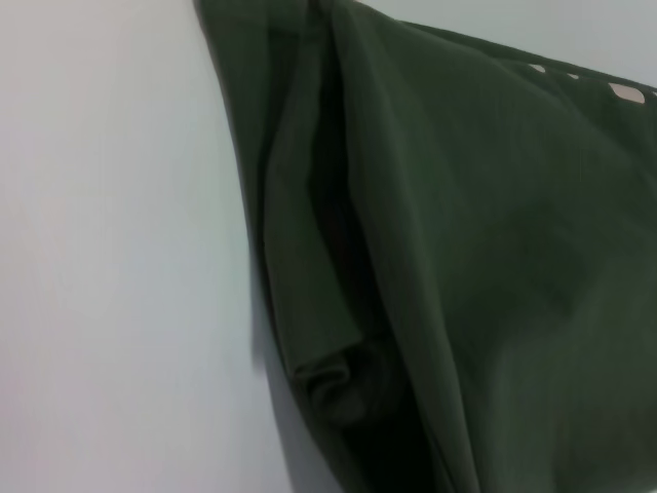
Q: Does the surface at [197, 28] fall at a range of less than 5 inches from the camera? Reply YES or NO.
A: NO
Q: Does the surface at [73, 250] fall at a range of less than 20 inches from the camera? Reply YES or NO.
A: YES
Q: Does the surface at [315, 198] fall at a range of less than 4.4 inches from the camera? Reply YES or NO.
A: NO
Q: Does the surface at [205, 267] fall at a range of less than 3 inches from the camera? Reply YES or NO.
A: NO
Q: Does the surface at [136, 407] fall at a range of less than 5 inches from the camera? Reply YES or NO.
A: NO
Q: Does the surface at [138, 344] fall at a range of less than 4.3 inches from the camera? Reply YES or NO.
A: NO
